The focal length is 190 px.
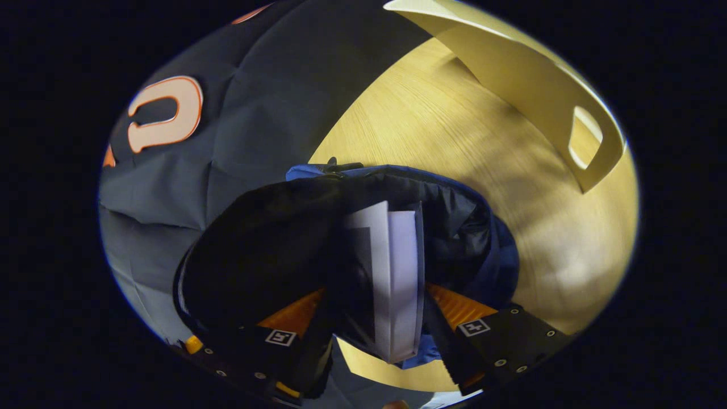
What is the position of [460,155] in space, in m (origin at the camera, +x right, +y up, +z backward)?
(0.124, 0.078, -0.204)

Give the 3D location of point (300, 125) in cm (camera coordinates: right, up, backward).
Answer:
(-17.4, 25.5, -42.2)

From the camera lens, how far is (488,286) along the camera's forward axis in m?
0.141

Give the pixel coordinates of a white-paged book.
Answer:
(392, 272)

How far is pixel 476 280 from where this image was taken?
149mm

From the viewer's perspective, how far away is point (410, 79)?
0.868 feet

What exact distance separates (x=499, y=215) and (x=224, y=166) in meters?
0.653

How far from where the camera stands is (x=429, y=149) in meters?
0.241

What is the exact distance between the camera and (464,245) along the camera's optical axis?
0.554 feet

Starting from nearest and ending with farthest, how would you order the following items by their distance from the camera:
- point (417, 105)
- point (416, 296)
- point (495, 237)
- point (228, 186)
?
point (416, 296) < point (495, 237) < point (417, 105) < point (228, 186)

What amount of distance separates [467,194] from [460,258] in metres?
0.077

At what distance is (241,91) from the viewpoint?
23.7cm

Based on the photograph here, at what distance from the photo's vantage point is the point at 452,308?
0.092m

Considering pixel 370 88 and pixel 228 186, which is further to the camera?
pixel 228 186

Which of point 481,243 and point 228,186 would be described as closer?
point 481,243

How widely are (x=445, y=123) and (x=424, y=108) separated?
0.186ft

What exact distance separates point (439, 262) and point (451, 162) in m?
0.144

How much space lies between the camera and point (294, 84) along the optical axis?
0.930 feet
